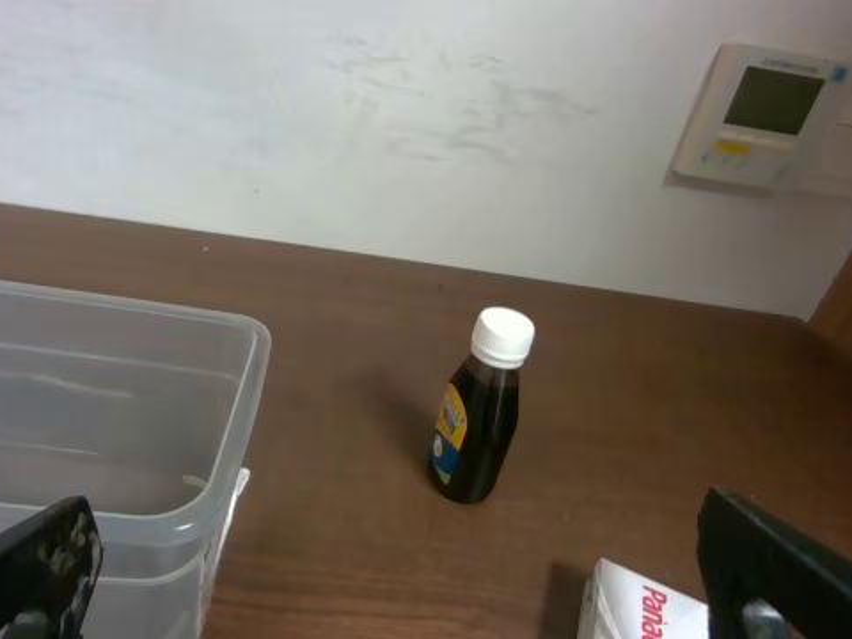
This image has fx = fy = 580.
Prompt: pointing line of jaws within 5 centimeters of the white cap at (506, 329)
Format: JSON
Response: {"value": false}

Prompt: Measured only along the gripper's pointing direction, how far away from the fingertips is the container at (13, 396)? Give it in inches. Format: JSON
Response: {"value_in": 7.1}

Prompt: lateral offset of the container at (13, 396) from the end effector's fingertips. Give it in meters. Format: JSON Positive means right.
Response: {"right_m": -0.190}

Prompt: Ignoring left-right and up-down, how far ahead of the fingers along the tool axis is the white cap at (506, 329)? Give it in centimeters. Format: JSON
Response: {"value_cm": 19.4}

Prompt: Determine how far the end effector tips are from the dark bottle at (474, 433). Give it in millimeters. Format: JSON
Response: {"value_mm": 226}

